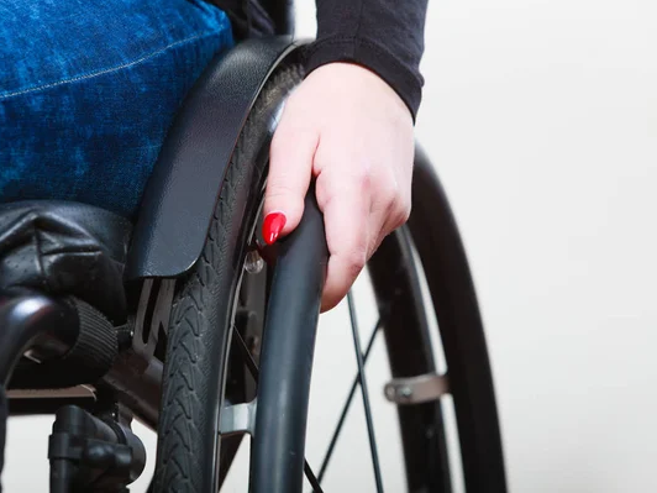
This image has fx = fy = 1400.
The scene depth at the wheel spoke at pixel (x=346, y=407) is 855 mm.
